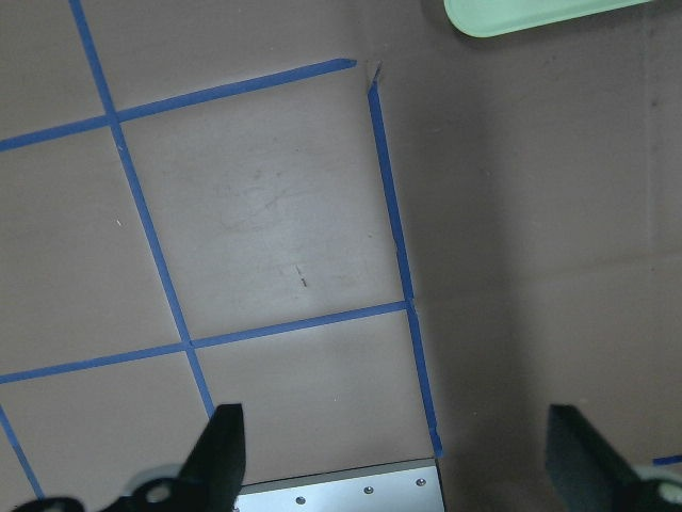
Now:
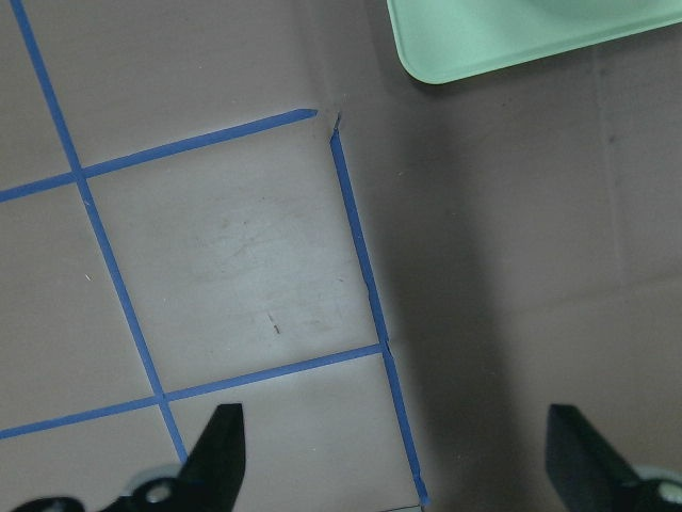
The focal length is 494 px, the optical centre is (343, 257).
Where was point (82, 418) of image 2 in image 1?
[110, 361]
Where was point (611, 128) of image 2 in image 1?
[655, 92]
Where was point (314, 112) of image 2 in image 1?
[354, 62]
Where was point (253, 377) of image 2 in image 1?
[278, 328]
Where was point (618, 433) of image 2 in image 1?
[633, 398]
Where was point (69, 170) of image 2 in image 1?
[103, 113]
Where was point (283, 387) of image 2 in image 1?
[308, 339]
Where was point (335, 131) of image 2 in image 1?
[373, 83]
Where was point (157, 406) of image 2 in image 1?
[184, 353]
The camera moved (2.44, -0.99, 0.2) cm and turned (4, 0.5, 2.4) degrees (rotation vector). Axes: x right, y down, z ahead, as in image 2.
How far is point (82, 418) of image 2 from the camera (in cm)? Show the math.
In image 1: (110, 361)
Lens distortion: small
With the camera's turn undone = (110, 361) rotated by (-4, -0.5, -2.4) degrees = (106, 408)
Parallax in x = 106 − 82 = 24 px
Pixels from centre = 106 − 343 = -237 px
Depth = (focal length × move right − pixels from centre × move ahead) ÷ parallax = (494 × 2.44 − (-237) × 0.2) ÷ 24 = (1205.36 − (-47.4)) ÷ 24 = 1252.76 ÷ 24 = 52.2 cm
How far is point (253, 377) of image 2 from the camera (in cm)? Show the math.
In image 1: (278, 328)
Lens distortion: small
With the camera's turn undone = (278, 328) rotated by (-4, -0.5, -2.4) degrees = (277, 367)
Parallax in x = 277 − 253 = 24 px
Pixels from centre = 277 − 343 = -66 px
Depth = (focal length × move right − pixels from centre × move ahead) ÷ parallax = (494 × 2.44 − (-66) × 0.2) ÷ 24 = (1205.36 − (-13.2)) ÷ 24 = 1218.56 ÷ 24 = 50.8 cm
